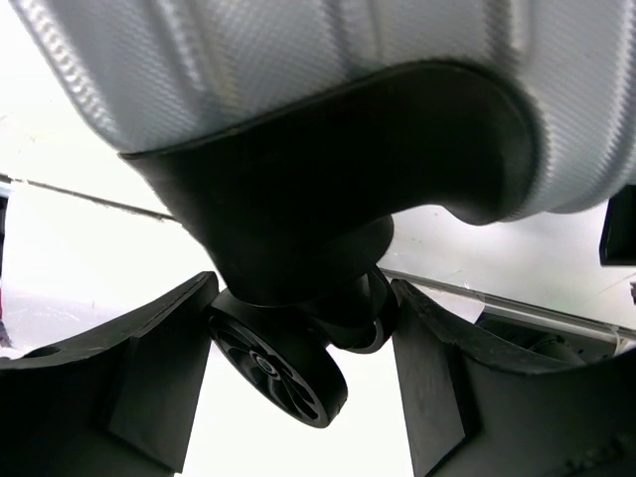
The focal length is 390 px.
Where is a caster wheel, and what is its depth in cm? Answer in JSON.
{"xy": [285, 363], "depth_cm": 11.1}
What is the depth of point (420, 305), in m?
0.11
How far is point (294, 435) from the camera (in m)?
0.43
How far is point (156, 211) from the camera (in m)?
0.29
